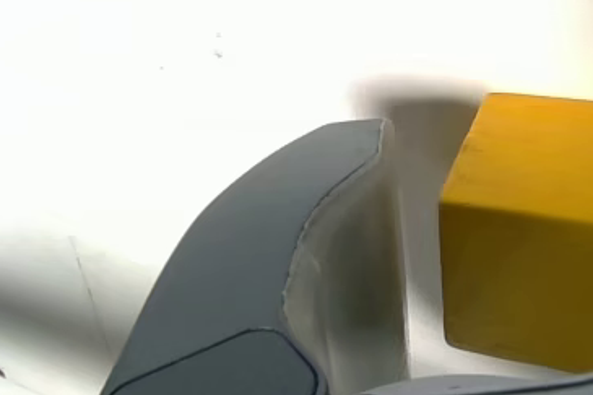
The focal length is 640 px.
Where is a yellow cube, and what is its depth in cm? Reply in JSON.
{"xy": [566, 225], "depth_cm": 10.1}
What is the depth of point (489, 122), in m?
0.127
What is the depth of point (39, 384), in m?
0.330
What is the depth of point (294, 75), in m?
0.155
